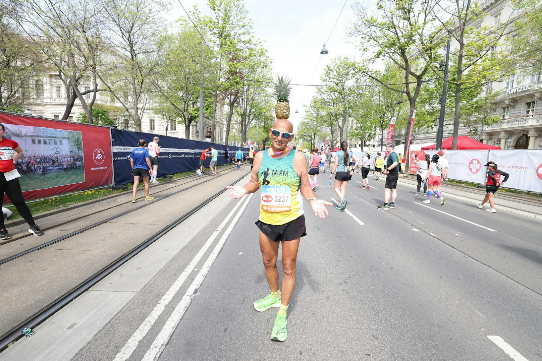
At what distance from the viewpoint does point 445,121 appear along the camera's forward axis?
3972cm

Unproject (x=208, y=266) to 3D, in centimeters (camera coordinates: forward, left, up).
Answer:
(371, 89, -123)

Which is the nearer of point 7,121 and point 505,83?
point 7,121

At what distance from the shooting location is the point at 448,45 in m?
17.2

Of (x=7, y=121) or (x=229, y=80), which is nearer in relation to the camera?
(x=7, y=121)

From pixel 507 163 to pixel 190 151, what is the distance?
1795 centimetres

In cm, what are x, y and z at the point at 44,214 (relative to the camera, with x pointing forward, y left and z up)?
(607, 526, -79)

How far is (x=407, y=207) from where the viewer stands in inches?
336

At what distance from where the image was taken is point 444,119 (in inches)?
1377

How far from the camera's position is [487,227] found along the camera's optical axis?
639 cm

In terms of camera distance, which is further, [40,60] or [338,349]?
[40,60]

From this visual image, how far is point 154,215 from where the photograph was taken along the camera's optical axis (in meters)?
6.60

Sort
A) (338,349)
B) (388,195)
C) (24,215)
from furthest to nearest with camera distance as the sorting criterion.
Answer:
(388,195) > (24,215) > (338,349)

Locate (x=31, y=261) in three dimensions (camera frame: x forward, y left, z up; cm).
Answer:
(375, 344, -117)

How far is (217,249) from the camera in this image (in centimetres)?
439

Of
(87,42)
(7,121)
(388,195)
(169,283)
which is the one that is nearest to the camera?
(169,283)

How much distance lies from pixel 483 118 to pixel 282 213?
125 ft

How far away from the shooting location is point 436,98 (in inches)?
1244

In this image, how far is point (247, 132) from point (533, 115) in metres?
61.9

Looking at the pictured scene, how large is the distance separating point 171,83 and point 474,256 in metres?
25.4

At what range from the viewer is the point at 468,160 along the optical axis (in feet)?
50.4

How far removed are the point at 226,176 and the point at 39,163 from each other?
11.0m

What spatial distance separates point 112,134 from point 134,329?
933 cm
